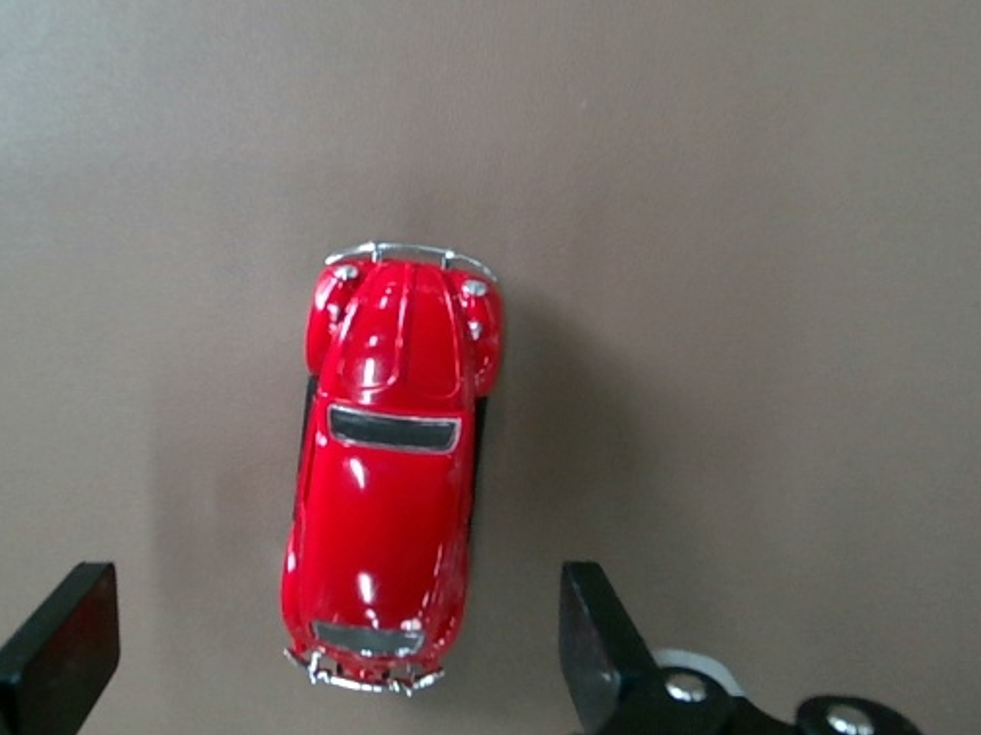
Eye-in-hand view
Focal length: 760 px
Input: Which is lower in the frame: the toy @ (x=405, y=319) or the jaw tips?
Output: The jaw tips are lower in the frame.
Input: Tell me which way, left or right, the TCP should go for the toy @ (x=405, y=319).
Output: The answer is right.
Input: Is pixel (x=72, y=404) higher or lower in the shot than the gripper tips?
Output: In the shot, pixel (x=72, y=404) appears higher than the gripper tips.
